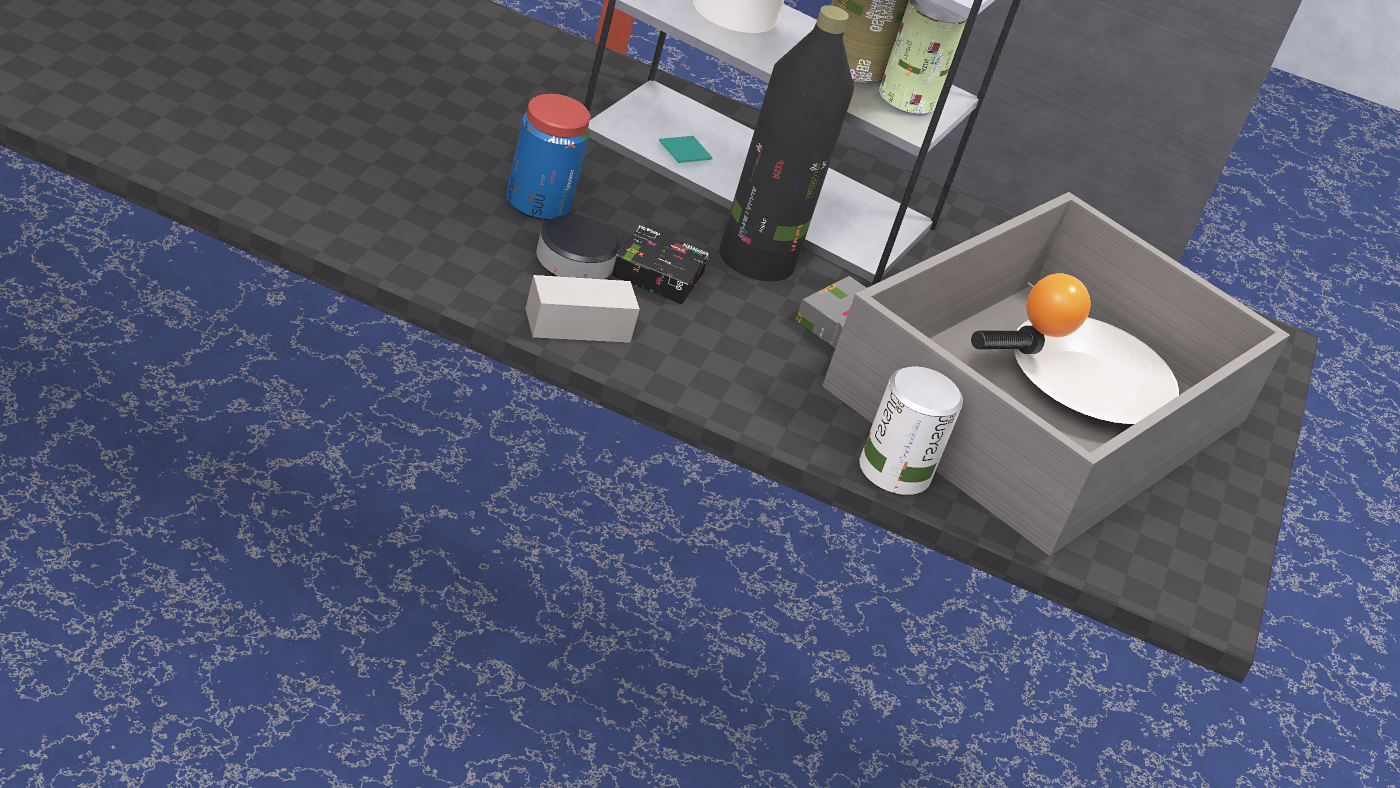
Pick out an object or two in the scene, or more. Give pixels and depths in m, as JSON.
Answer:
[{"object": "box", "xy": [660, 264], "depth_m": 2.154}, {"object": "can", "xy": [577, 247], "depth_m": 2.129}]

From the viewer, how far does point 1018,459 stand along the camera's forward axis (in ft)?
6.432

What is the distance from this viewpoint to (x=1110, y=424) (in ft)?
7.117

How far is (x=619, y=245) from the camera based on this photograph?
2.158 m

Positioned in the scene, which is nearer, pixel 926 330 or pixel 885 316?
pixel 885 316

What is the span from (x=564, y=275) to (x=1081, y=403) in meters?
0.571

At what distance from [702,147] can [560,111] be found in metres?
0.274

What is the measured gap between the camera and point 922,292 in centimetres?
212.6

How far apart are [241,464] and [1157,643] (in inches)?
59.39

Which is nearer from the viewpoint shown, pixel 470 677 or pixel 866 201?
pixel 866 201

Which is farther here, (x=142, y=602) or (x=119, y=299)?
(x=119, y=299)

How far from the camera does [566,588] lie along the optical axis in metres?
2.923

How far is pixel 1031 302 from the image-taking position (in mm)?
2156

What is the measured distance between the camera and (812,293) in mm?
2233

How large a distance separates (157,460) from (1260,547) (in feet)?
5.264

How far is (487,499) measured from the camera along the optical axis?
3.031 meters

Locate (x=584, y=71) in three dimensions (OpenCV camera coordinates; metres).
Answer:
(-0.142, -0.397, 2.495)

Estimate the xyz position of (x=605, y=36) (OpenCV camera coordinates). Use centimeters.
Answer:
(-10.7, -40.5, 229.7)
